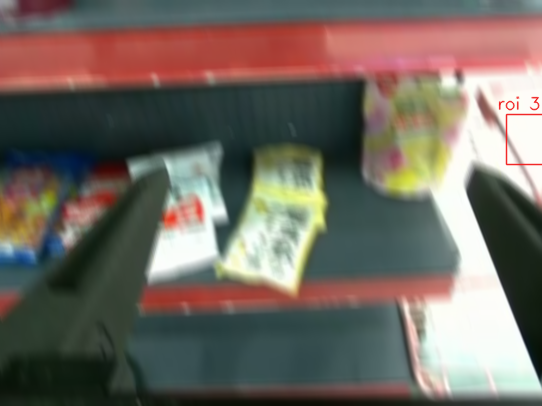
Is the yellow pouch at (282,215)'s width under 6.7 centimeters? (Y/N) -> N
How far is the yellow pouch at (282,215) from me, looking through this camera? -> Along the camera's viewing axis, the yellow pouch at (282,215) is 67.5 centimeters out.
